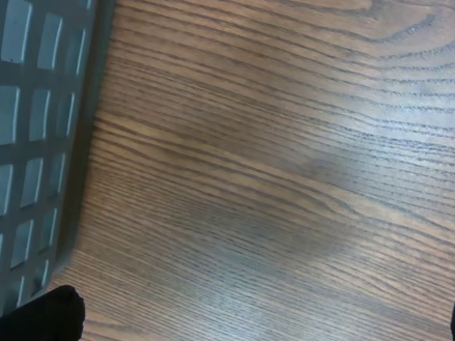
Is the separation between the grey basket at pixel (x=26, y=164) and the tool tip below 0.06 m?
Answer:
No
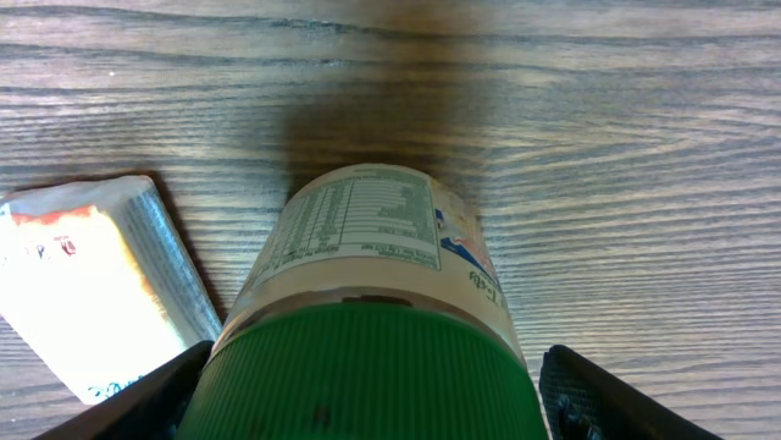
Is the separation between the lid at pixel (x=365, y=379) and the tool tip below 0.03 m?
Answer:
No
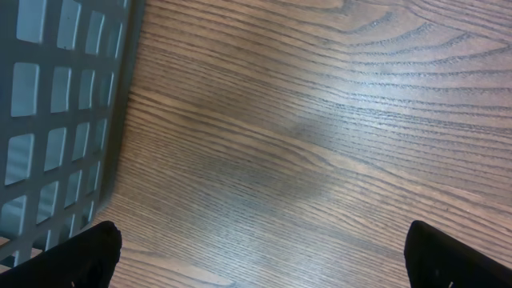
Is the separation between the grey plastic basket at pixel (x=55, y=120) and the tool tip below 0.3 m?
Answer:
Yes
